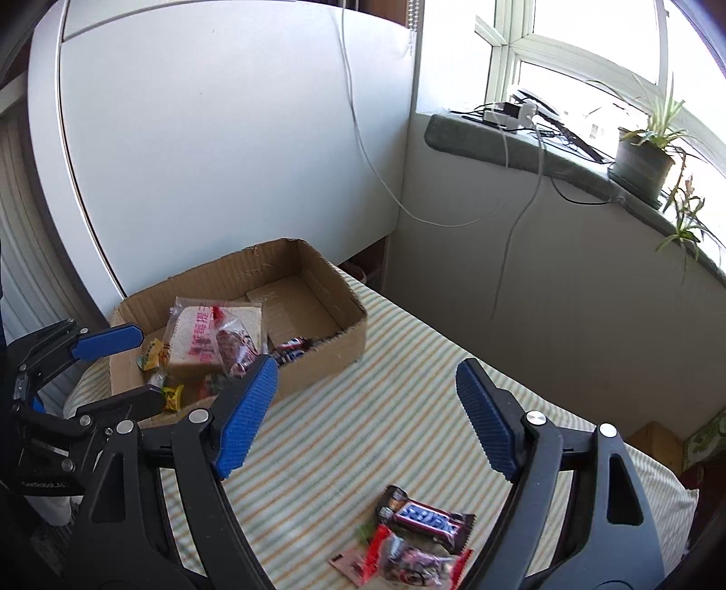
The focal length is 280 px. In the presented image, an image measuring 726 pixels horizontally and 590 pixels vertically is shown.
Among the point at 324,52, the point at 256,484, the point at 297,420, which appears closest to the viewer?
the point at 256,484

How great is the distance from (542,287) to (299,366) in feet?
1.70

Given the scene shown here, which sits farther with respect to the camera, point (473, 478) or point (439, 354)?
point (439, 354)

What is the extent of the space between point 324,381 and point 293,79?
390mm

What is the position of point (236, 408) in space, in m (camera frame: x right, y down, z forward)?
(-0.040, 0.038, 0.075)

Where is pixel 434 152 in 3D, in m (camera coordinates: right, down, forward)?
(0.151, -0.290, 0.547)

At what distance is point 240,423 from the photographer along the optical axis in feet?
0.24

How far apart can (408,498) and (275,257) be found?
12.08 inches

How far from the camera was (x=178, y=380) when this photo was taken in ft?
0.74

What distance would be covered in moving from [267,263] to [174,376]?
0.18m

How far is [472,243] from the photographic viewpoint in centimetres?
58.6

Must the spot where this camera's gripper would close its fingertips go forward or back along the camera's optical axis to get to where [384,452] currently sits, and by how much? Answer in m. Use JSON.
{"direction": "forward", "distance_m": 0.083}

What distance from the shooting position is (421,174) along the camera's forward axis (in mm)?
595

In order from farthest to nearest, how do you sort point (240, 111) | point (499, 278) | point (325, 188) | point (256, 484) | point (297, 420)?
1. point (499, 278)
2. point (325, 188)
3. point (240, 111)
4. point (297, 420)
5. point (256, 484)

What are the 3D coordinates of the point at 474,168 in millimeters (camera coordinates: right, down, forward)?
(224, -239, 502)

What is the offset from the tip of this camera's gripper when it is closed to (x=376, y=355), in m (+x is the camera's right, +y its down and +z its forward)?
(0.011, 0.037, 0.162)

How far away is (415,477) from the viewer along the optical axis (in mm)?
195

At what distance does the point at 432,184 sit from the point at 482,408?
0.58 meters

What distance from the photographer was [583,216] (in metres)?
0.39

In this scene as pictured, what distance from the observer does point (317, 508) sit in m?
0.17

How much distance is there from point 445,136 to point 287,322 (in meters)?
0.48

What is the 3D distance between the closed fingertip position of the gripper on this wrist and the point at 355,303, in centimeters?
13.9

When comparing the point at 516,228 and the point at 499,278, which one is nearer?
the point at 516,228

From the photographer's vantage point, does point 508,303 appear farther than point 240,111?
Yes

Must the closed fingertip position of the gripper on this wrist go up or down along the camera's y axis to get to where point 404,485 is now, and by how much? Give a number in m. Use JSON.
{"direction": "down", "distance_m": 0.130}

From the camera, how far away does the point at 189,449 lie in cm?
5.4

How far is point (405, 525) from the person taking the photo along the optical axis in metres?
0.15
